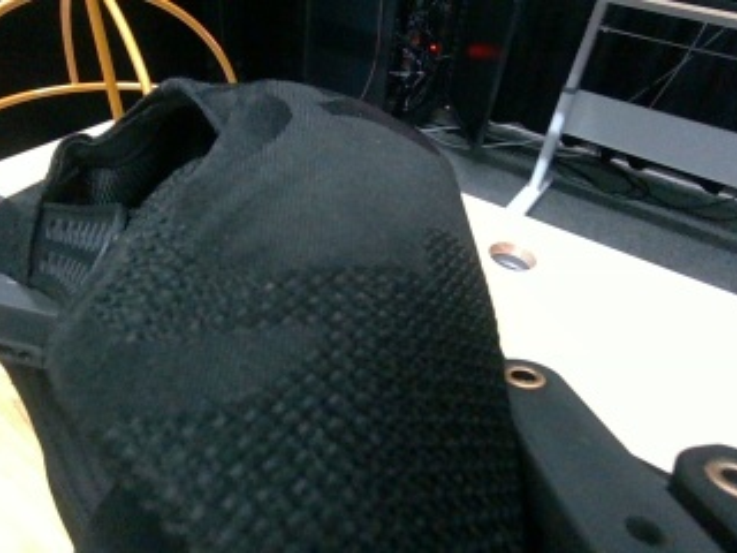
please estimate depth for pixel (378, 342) 6.2 cm
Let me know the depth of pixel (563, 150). 209.0 cm
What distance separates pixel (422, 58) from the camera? 198.5 cm
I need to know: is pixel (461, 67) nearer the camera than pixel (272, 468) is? no
